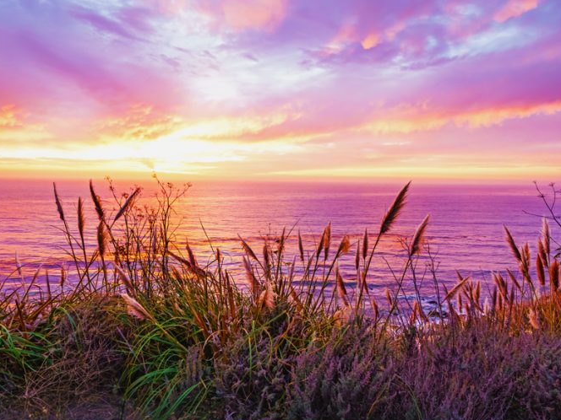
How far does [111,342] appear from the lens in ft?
13.1

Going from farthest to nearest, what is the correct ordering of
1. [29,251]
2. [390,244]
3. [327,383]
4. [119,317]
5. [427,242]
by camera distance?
1. [390,244]
2. [29,251]
3. [427,242]
4. [119,317]
5. [327,383]

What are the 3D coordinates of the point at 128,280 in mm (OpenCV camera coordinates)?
(-1490, 702, 4472)

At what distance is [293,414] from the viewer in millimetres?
2619

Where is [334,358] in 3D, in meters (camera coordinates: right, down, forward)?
(0.36, 0.99, 2.91)

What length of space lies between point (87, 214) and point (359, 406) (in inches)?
1587

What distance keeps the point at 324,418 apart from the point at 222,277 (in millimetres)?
2083

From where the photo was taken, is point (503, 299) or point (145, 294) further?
point (503, 299)

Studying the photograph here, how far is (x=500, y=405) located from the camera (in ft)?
8.32

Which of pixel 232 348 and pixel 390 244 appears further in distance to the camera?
pixel 390 244

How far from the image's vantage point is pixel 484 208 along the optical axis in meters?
69.9

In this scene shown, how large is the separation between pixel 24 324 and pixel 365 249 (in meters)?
3.08

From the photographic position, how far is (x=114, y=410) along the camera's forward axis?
11.3ft

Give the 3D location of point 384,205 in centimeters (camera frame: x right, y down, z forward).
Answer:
(1687, -68, 7039)

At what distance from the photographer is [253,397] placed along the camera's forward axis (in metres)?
2.92

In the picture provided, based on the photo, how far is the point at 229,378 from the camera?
3.00m

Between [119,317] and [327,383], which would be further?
[119,317]

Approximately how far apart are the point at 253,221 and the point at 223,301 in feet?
137

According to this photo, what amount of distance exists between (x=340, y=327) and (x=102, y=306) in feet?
7.24

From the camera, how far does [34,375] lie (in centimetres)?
372

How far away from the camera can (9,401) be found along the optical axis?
3.44 meters

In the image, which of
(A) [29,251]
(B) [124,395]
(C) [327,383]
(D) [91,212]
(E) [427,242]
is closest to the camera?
(C) [327,383]

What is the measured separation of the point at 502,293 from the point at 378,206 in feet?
228
